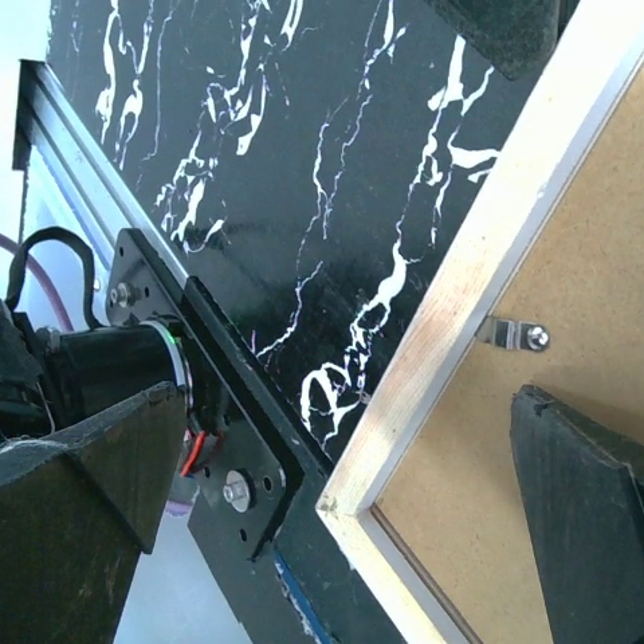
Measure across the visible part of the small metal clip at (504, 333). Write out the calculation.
Actual size ≈ 2.0 cm
Edges: (477, 330), (549, 340)
Apparent size = √((549 − 477)² + (340 − 330)²) = 73 px
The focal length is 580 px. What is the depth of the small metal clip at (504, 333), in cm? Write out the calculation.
Depth = focal length × actual size ÷ apparent size = 580 × 2.0 ÷ 73 = 15.9 cm
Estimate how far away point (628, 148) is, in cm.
12.8
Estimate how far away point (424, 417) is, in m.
0.177
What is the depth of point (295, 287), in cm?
23.5
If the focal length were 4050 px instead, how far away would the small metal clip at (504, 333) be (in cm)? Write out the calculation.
Depth = focal length × actual size ÷ apparent size = 4050 × 2.0 ÷ 73 = 111.0 cm
